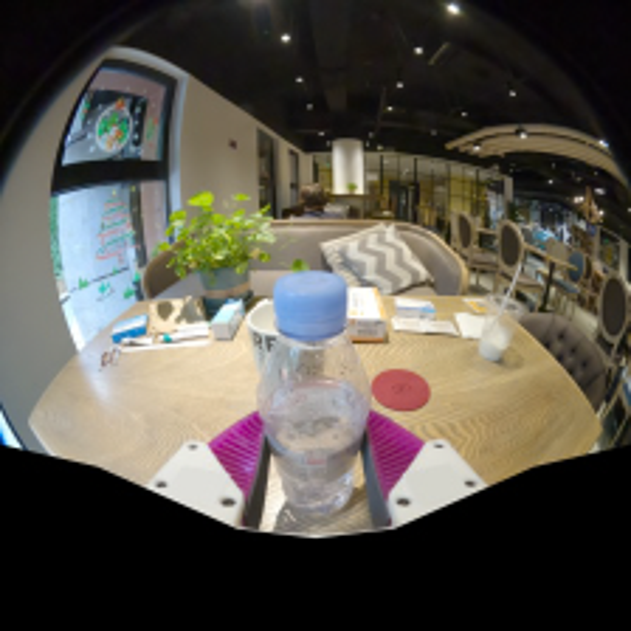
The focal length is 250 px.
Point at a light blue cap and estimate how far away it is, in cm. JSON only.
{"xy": [308, 305], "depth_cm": 8.5}
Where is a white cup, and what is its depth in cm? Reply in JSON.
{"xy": [263, 333], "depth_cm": 24.2}
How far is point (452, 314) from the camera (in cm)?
55.9
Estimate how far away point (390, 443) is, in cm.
9.9
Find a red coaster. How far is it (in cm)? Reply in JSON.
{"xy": [404, 390], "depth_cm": 33.4}
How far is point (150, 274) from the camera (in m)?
1.14
